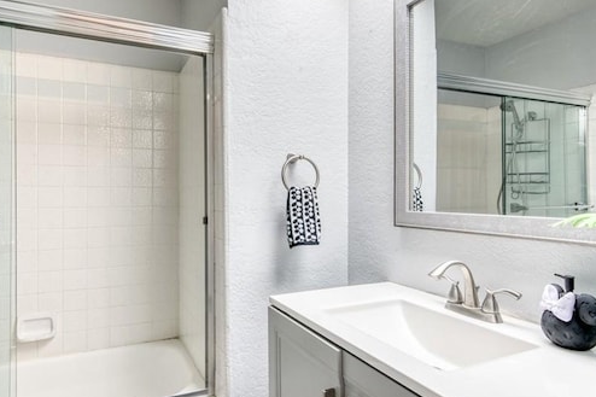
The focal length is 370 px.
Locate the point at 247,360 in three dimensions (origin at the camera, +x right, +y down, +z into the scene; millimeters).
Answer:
(-204, 652, 1466)

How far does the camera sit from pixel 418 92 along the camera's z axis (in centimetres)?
136

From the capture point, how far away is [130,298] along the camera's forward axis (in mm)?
2238

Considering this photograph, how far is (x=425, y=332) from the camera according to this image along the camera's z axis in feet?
3.64

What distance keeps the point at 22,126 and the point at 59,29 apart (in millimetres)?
953

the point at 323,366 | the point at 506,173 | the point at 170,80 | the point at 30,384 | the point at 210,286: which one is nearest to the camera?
the point at 323,366

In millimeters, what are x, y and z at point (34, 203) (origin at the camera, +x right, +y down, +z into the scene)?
(-1498, 28, 2002)

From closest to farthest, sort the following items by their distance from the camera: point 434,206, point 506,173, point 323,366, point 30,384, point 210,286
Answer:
point 323,366 < point 506,173 < point 434,206 < point 210,286 < point 30,384

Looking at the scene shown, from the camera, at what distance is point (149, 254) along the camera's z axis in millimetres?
2302

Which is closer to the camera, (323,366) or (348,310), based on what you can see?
(323,366)

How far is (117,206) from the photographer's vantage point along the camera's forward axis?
87.5 inches

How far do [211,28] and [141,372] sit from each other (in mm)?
1932

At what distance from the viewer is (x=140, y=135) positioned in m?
2.28

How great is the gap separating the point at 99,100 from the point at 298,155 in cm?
139

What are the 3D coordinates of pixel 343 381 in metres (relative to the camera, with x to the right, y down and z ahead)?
(0.10, 0.42, 0.85)

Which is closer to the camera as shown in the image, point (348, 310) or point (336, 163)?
point (348, 310)

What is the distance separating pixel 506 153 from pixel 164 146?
1.93 m

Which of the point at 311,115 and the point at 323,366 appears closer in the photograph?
the point at 323,366

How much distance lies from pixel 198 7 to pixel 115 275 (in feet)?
5.27

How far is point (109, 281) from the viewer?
219 cm

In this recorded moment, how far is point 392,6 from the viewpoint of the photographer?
1.45 m

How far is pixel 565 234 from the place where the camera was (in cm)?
92

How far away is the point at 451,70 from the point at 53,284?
2.26m
